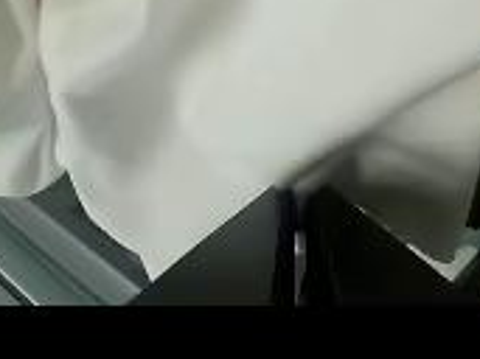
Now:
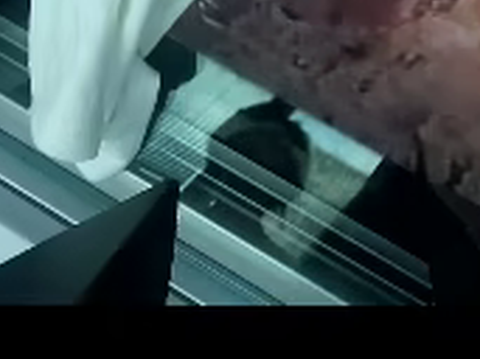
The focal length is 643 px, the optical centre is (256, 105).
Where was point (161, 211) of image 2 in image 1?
on the gripper
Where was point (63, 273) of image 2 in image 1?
on the gripper
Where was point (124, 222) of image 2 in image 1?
on the gripper
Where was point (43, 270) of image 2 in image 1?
on the gripper
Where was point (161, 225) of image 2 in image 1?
on the gripper
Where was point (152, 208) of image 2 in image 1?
on the gripper
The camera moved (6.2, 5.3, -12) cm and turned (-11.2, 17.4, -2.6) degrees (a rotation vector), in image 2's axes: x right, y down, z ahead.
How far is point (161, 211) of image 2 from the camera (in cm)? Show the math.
Match in image 1: it moves with the camera, so can't triangulate
Depth by eye: about 15.6 cm
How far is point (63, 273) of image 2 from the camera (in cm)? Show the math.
Match in image 1: it moves with the camera, so can't triangulate
Depth by eye: about 11.3 cm
